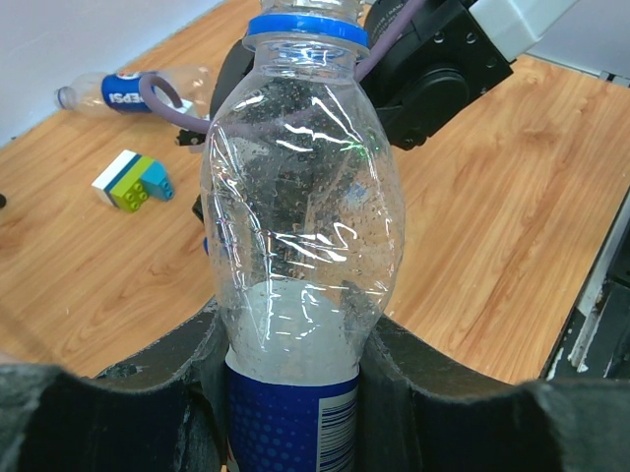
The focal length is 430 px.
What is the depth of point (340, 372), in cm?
9.3
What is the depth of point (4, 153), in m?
0.587
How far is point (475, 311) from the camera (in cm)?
41.5
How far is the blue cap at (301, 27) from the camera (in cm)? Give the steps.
Actual span: about 2.7 cm
Edges: (250, 22), (368, 34)
Span in the image = sqrt((368 - 250)^2 + (34 - 22)^2) = 119 px
Distance from the camera = focal length * actual span / span in the image = 430 * 2.7 / 119 = 9.8 cm
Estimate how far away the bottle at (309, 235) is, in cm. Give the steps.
Actual span: about 4.5 cm
Edges: (208, 243), (404, 228)
Span in the image = sqrt((404 - 208)^2 + (243 - 228)^2) = 197 px
Distance from the camera = focal length * actual span / span in the image = 430 * 4.5 / 197 = 9.8 cm
